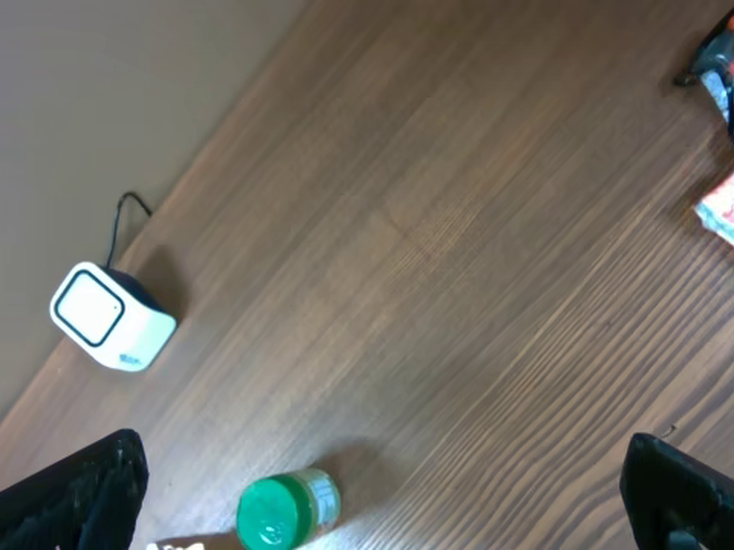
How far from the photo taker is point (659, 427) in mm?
390

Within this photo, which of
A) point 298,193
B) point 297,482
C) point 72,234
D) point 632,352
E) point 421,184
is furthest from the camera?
point 72,234

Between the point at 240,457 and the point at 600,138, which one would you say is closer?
the point at 600,138

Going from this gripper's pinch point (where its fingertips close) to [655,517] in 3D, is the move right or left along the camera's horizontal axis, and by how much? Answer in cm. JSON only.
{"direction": "right", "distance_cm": 4.6}

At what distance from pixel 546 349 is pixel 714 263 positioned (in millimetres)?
154

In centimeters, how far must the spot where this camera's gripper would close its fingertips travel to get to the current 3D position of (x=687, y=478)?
5.1

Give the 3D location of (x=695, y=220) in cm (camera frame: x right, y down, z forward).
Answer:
(28.1, -4.7, 41.2)

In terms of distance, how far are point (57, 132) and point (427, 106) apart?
0.420m

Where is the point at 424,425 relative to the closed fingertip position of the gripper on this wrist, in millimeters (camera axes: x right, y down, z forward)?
(52, 110, 379)

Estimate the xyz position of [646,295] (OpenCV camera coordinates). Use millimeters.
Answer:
(240, 18, 416)

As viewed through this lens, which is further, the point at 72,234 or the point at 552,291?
the point at 72,234

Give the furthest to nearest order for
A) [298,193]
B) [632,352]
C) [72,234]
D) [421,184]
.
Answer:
[72,234], [298,193], [421,184], [632,352]

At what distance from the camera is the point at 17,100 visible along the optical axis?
0.524m

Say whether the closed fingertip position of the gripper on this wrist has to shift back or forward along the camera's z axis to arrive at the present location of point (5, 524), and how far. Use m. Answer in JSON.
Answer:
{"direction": "back", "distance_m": 0.032}

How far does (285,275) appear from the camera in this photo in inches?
23.04

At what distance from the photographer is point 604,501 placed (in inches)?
15.57

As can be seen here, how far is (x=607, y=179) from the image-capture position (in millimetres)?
451

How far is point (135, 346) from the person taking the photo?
2.001 ft

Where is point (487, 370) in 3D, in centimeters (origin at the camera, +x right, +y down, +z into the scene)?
(11.2, 8.9, 46.0)

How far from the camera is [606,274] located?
17.06 inches

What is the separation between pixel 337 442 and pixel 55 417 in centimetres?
44.7

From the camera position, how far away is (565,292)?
445 millimetres

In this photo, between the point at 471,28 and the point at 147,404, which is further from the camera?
the point at 147,404

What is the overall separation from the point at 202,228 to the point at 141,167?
114 mm

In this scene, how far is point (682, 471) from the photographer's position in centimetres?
7.5

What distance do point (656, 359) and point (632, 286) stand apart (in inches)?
2.54

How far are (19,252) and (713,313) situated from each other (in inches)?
29.57
